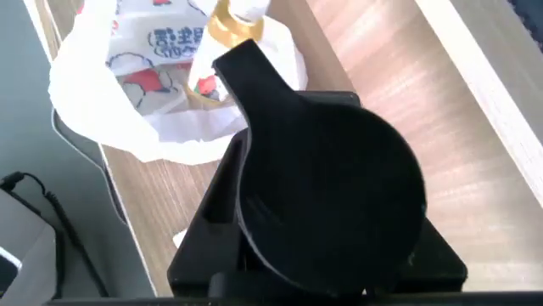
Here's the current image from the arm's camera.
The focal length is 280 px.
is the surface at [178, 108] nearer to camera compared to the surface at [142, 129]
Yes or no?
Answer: no
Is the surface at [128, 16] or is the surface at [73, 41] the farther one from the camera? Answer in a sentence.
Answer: Between the surface at [128, 16] and the surface at [73, 41], the more distant from the lens is the surface at [128, 16].
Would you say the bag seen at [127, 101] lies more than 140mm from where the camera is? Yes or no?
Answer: yes
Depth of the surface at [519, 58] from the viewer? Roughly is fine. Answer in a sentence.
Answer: From the viewpoint of this photo, the surface at [519, 58] is 287mm away.
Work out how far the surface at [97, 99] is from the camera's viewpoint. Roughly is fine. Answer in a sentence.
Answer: From the viewpoint of this photo, the surface at [97, 99] is 272mm away.
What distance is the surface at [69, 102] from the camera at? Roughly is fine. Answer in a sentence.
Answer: The image puts the surface at [69, 102] at a depth of 285mm.
